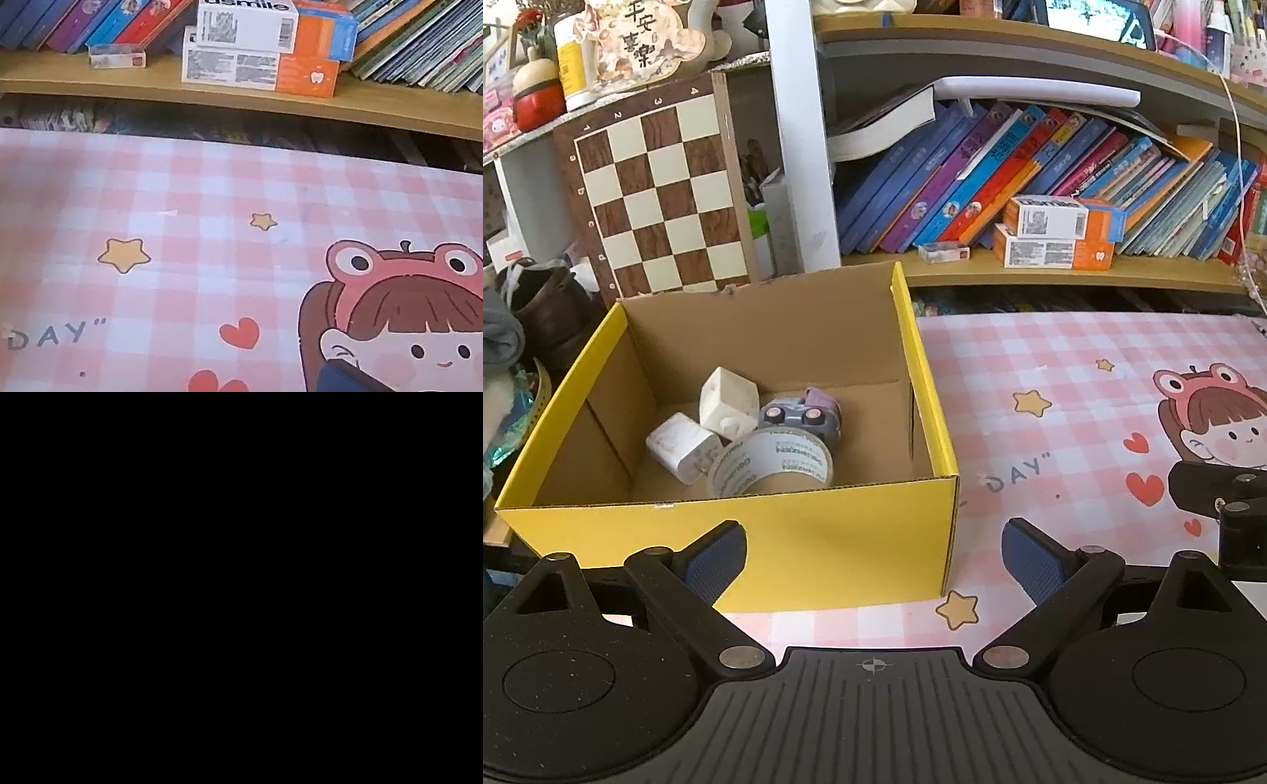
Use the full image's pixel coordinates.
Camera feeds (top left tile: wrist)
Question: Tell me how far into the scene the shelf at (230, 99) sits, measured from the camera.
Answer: 19.5 inches.

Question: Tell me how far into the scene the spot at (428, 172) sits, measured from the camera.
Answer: 19.9 inches.

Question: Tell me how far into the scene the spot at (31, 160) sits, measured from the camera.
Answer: 17.3 inches.

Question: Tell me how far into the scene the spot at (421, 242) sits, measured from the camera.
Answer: 16.6 inches.

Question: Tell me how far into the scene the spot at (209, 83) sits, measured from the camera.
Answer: 19.5 inches.

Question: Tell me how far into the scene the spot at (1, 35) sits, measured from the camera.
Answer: 20.1 inches.

